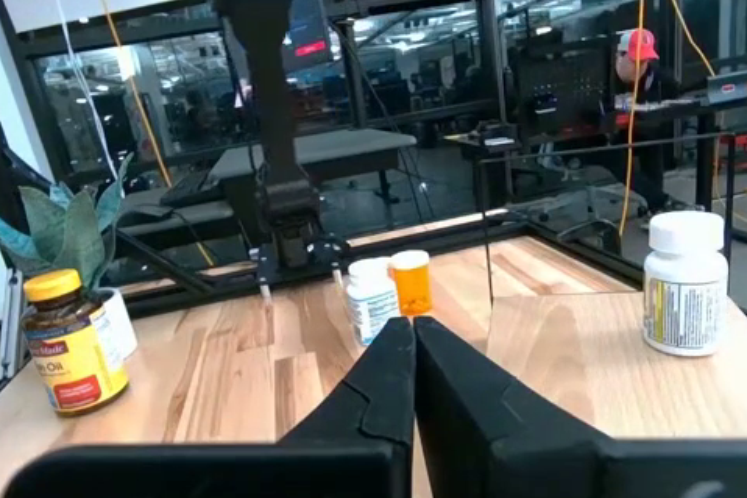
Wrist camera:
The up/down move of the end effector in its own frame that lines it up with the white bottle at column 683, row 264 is 0.07 m down.
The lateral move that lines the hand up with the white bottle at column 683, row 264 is 0.20 m right.
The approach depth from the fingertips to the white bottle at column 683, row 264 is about 0.22 m.
